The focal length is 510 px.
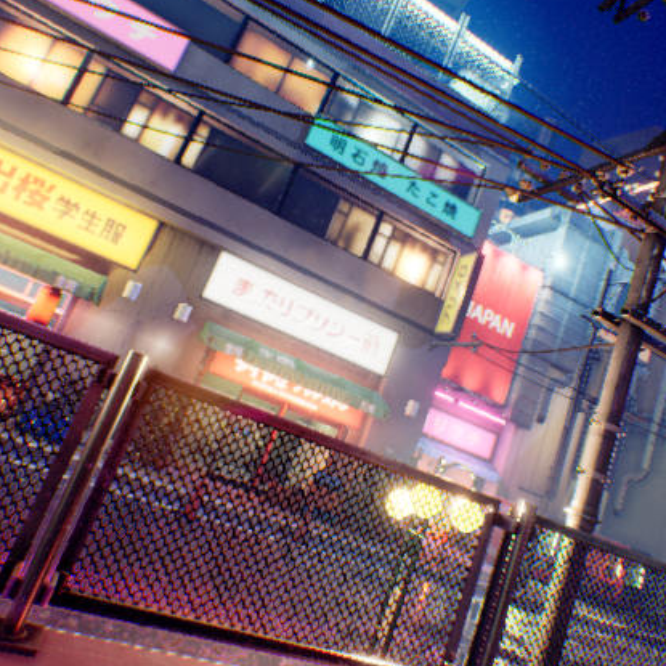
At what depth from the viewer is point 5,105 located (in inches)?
436

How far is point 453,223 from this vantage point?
15179mm

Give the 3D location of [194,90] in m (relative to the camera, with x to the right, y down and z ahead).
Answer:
(-3.46, -6.09, 12.56)

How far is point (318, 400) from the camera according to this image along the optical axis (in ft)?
45.5

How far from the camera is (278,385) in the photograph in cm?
1347

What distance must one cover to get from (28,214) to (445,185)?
452 inches

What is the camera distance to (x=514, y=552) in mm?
3193

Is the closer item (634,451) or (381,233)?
(381,233)

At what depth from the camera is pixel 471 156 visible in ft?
51.4

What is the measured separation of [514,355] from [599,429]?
14.1m

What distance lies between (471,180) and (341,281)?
6013 millimetres

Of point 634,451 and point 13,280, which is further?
point 634,451

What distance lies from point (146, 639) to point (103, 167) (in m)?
10.2

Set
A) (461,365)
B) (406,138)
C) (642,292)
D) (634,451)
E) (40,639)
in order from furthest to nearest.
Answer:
(634,451), (461,365), (406,138), (642,292), (40,639)

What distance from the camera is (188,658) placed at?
2634mm

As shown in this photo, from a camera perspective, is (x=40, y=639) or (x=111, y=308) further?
(x=111, y=308)

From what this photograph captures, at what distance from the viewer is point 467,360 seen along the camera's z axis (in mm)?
17242

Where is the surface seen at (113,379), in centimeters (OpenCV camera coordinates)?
(-102, 21, 239)

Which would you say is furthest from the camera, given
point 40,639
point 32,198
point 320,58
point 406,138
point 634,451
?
point 634,451

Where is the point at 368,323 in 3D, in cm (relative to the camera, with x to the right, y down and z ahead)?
(98, -31, 1431)

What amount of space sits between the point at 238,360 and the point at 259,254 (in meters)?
2.76

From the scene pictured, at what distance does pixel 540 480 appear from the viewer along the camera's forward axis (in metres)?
18.5

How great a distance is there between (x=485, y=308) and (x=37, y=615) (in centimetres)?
1539
